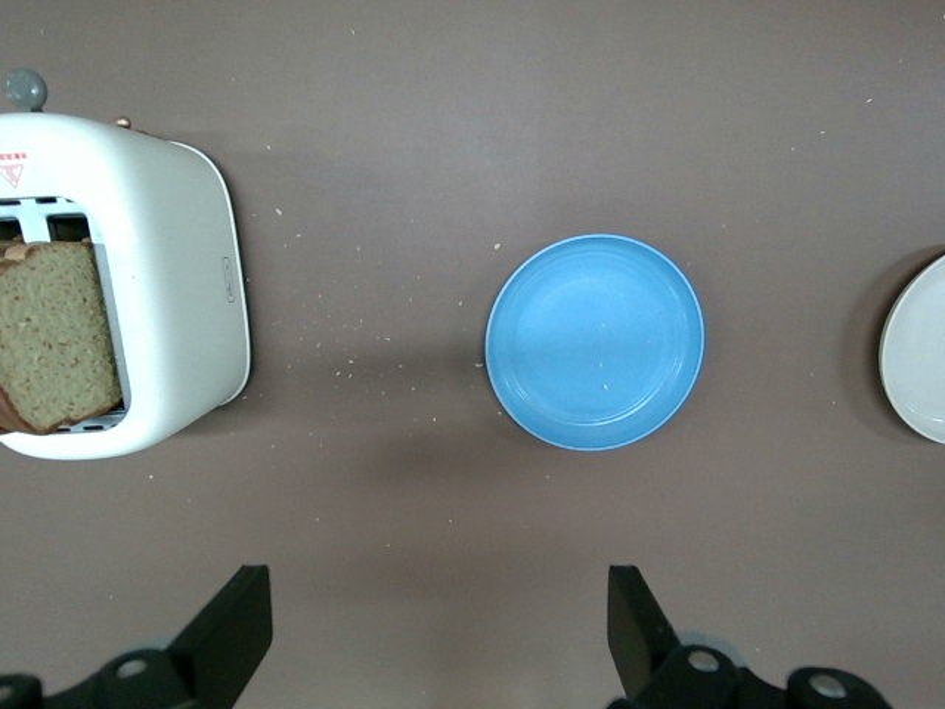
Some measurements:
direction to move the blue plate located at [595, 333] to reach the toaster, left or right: left
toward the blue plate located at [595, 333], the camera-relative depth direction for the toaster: farther
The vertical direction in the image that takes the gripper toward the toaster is up.
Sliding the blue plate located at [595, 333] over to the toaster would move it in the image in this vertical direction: up.
